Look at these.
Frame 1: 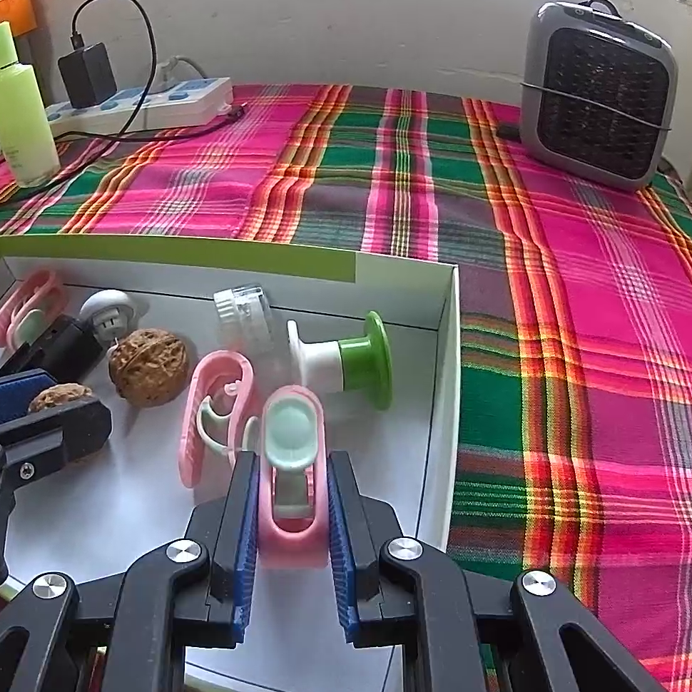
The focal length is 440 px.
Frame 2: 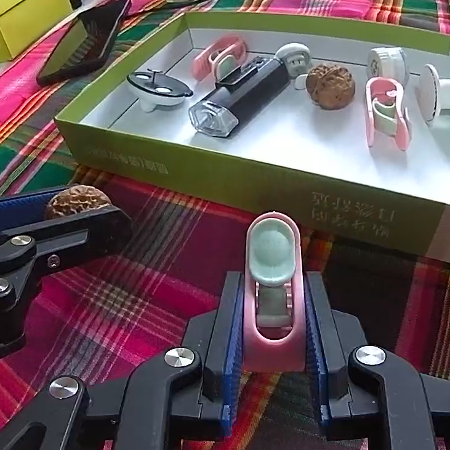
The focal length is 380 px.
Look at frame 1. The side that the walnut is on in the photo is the left.
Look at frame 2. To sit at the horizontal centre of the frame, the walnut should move left.
